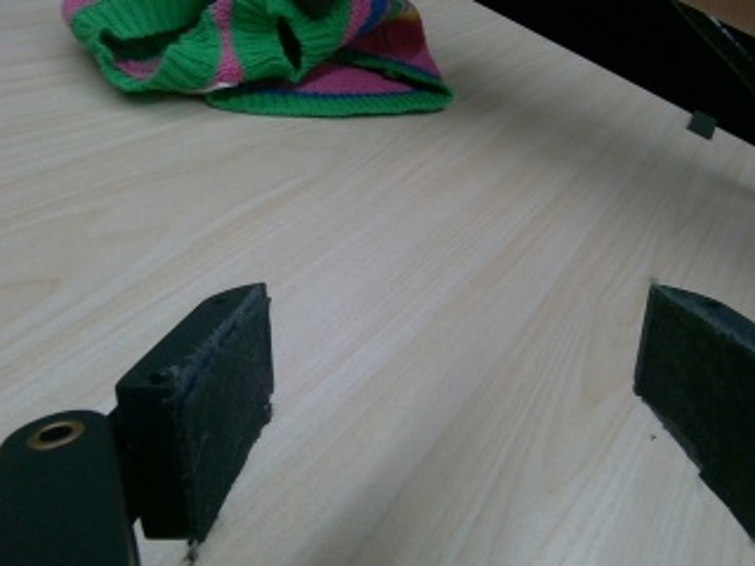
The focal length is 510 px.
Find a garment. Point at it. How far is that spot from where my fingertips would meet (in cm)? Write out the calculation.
Where the fingertips would meet: at (454, 317), depth ~ 11.4 cm
Garment: at (267, 53), depth ~ 25.7 cm
Forward = object depth - fingertip depth = 25.7 - 11.4 = 14.3 cm
Right of the fingertips ~ -8.2 cm
Down from the fingertips ~ -12.3 cm
Total distance = sqrt(forward**2 + right**2 + down**2) = sqrt(14.3**2 + (-8.2)**2 + (-12.3)**2) = 20.6 cm
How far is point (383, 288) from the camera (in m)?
0.21
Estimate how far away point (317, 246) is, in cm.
21.3
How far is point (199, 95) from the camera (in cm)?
26.4
